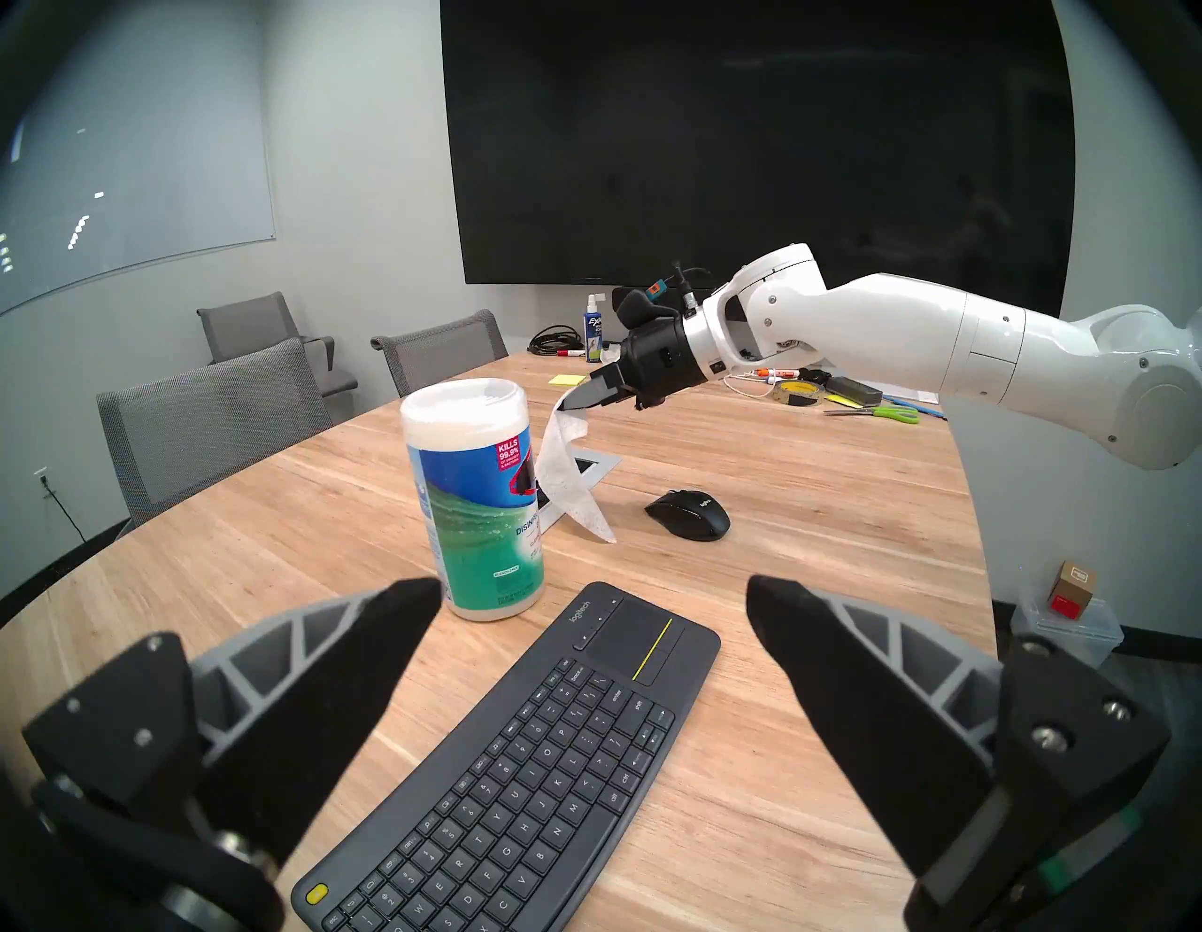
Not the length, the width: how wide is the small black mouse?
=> Approx. 8.5 centimeters
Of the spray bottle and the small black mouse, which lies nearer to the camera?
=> The small black mouse
